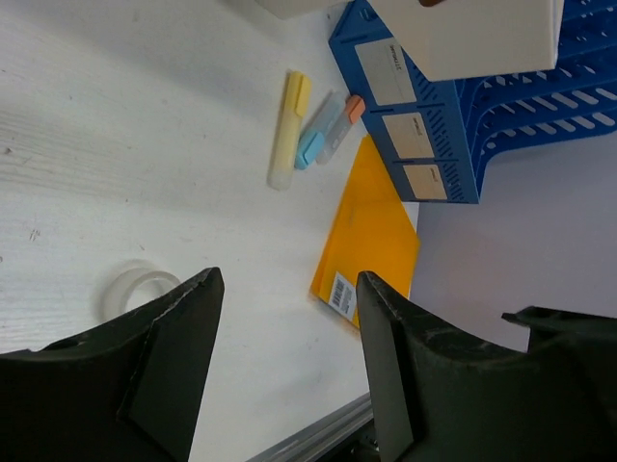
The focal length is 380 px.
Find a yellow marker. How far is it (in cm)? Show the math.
Position in the image: (299, 84)
Edge pixels: (278, 190), (301, 74)
Apparent span = √((301 - 278)² + (190 - 74)²) = 118 px
Physical span ≈ 11.7 cm
Distance from the camera = focal length · physical span / apparent span = 380 · 11.7 / 118 = 37.7 cm
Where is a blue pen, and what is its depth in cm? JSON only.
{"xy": [311, 143], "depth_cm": 39.0}
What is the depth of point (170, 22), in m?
0.262
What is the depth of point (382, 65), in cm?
42.7
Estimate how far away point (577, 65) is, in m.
0.495
